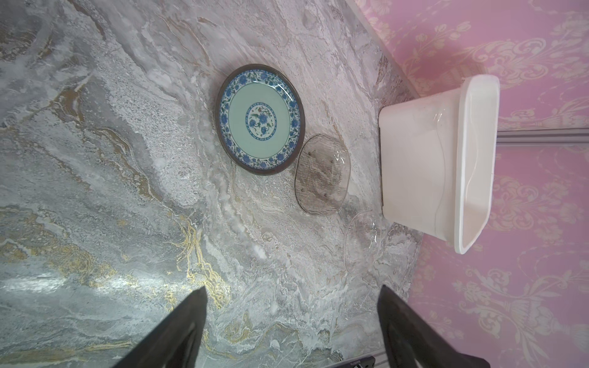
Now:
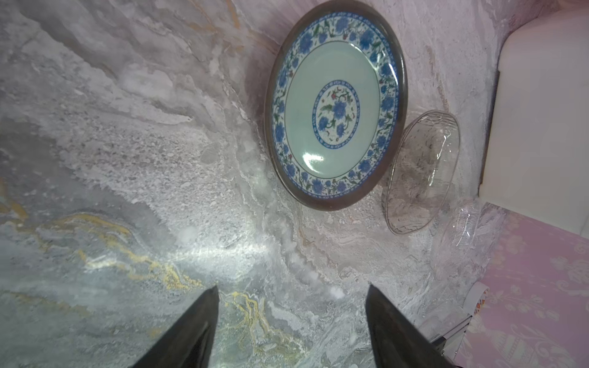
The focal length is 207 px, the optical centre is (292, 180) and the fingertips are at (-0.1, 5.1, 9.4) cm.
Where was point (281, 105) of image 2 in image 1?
[226, 105]
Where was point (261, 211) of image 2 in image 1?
[208, 164]
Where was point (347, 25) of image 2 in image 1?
[266, 77]
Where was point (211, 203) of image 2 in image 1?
[178, 148]
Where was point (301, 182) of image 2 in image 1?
[235, 152]
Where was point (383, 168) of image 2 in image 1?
[291, 159]
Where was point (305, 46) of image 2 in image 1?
[242, 81]
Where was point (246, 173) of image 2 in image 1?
[202, 137]
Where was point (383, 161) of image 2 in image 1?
[292, 155]
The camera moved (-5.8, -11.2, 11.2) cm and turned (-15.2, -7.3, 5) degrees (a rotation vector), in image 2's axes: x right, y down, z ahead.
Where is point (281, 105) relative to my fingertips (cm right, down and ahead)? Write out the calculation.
Match in image 1: (226, 105)
Lens distortion: small, but non-square pixels can throw off triangulation
Depth by eye ≈ 14.9 cm
Right of the camera ≈ -0.8 cm
Down from the camera ≈ -5.0 cm
From the fingertips = (right, down, depth) - fingertips = (-0.8, -5.0, 14.9) - (-0.1, 5.1, 9.4) = (-0.7, -10.1, 5.5) cm
Between the fingers? no
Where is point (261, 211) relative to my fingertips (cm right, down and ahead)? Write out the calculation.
Match in image 1: (208, 164)
Lens distortion: small
Corrected for the turn = (208, 164) rotated by (15.2, 7.3, -5) degrees = (230, 115)
Shift in y = 115 - 211 = -96 px
Pixels from centre = 115 - 180 = -65 px
Depth = (focal length · move down - pixels from centre · move ahead) / shift = (207 · (-11.2) - (-65) · 11.2) / (-96) = (-2318.4 - (-728)) / (-96) = -1590.4 / (-96) = 16.6 cm
Right of the camera ≈ -2.5 cm
Down from the camera ≈ 2.3 cm
From the fingertips = (right, down, depth) - fingertips = (-2.5, 2.3, 16.6) - (-0.1, 5.1, 9.4) = (-2.4, -2.8, 7.2) cm
Between the fingers? no
